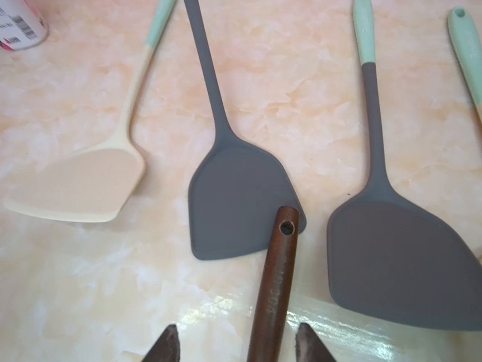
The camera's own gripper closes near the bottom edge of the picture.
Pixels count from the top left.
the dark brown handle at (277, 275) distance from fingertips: 7.1 cm
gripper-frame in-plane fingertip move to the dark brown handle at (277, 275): right 2.7 cm, down 2.5 cm
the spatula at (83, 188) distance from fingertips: 15.9 cm
